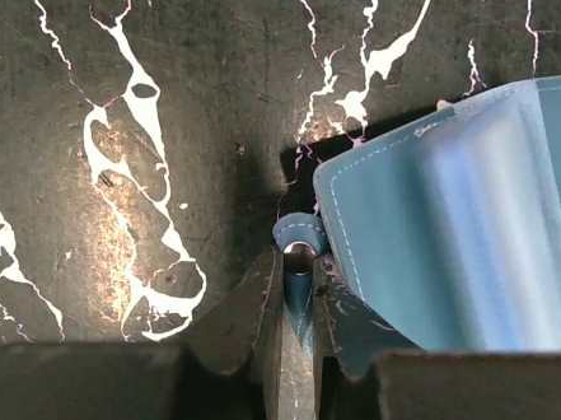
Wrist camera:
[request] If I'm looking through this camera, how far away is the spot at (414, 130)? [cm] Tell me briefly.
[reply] Looks like 15.3 cm.
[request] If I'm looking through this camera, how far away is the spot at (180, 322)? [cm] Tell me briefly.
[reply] Looks like 16.8 cm.
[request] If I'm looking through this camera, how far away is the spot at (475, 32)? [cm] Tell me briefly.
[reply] Looks like 15.9 cm.
